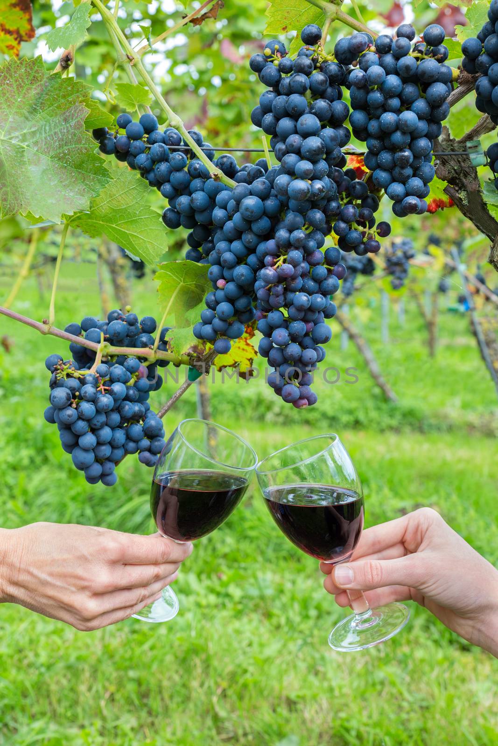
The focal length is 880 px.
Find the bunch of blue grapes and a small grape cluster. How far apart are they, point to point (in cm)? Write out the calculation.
Bunch of blue grapes: pixel (270, 212), depth ≈ 56.9 cm
Small grape cluster: pixel (398, 109), depth ≈ 54.3 cm
Difference in the image plane ≈ 9.8 cm
Depth difference = 56.9 - 54.3 = 2.6 cm
Distance = √(difference in the image plane² + depth difference²) = √(9.8² + 2.6²) = 10.1 cm
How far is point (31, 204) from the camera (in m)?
0.60
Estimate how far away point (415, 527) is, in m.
0.85
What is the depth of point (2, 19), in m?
0.81
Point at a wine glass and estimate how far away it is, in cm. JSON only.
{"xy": [326, 524], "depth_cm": 70.5}
